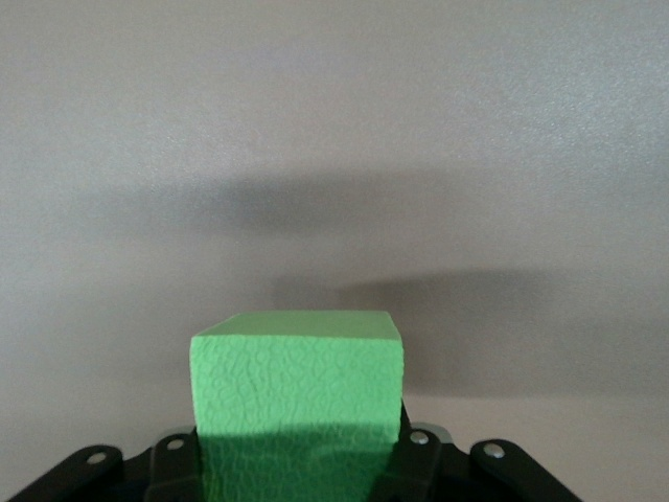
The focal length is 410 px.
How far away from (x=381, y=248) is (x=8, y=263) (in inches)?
9.73

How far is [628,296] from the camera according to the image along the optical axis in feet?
0.597

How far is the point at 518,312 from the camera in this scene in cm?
19.5

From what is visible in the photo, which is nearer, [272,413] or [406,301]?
[272,413]

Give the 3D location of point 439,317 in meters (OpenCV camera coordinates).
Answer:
(0.052, 0.033, 0.205)

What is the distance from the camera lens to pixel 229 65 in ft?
0.663

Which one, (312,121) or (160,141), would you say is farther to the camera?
(160,141)

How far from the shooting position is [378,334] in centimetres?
11.8

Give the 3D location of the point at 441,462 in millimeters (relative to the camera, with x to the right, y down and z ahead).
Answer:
(28, 56, 107)

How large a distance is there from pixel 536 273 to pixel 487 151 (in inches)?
2.43

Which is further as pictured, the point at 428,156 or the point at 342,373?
the point at 428,156

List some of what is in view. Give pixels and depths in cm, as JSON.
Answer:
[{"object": "green block", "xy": [298, 404], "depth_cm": 11.2}]

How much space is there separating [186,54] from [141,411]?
22.1 centimetres

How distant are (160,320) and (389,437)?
0.599 feet

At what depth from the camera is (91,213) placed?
0.241 meters

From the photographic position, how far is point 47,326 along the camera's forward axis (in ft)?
0.882

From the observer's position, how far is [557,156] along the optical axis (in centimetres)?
17.7

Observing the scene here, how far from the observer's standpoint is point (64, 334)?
0.267 metres
